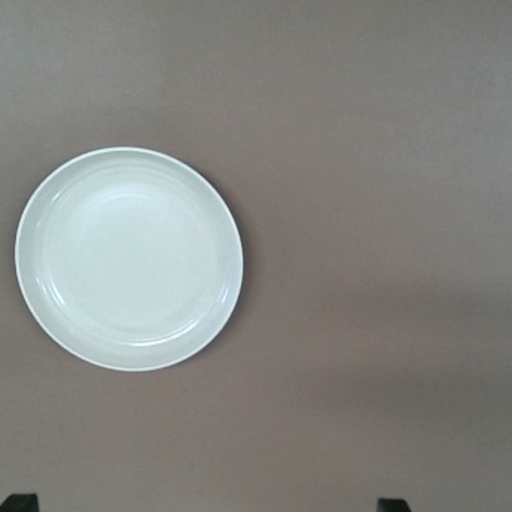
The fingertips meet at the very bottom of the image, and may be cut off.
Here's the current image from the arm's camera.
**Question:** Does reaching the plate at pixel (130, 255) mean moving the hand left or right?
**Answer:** left

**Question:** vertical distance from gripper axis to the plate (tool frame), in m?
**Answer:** up by 0.061 meters

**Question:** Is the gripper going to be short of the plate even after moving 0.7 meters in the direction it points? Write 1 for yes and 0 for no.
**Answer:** 0

